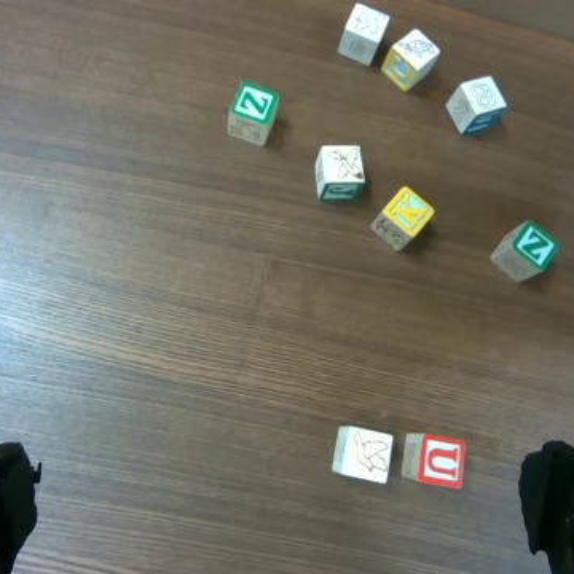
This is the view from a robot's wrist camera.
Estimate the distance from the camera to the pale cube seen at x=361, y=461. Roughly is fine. 33 cm
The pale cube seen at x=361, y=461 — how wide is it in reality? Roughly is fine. 3 cm
